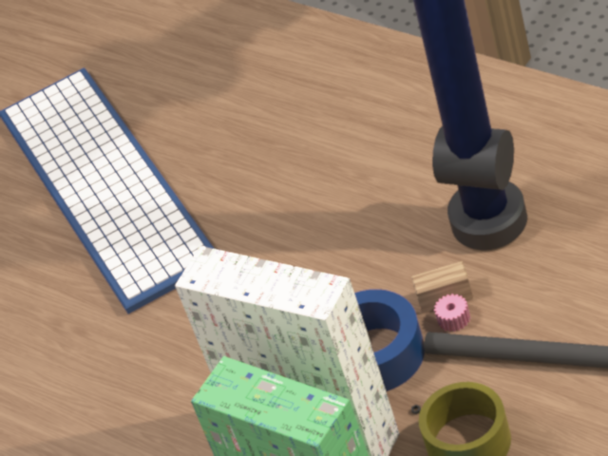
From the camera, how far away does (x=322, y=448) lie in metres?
2.148

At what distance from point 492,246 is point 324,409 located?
455 millimetres

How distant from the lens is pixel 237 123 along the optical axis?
110.22 inches

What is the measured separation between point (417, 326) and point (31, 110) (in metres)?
0.707

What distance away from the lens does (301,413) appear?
217.0cm

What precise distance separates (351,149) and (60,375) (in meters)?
0.462

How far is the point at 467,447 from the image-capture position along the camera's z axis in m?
2.306

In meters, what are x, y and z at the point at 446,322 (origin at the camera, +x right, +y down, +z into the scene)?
(0.161, 0.107, 2.471)

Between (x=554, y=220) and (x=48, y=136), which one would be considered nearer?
(x=554, y=220)

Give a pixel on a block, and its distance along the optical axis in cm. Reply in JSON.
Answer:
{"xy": [441, 285], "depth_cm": 248.4}

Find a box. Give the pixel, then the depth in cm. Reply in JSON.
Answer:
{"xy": [289, 331], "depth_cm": 222.9}

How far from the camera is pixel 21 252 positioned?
2730 mm

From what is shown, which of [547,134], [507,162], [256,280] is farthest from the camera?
[547,134]

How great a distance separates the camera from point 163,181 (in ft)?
8.980

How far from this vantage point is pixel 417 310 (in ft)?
8.256

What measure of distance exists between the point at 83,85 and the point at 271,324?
0.762m

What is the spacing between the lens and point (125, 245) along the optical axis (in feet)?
8.765

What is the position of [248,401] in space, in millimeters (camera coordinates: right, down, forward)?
(-56, 174, 2197)

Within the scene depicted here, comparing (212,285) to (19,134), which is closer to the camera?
(212,285)
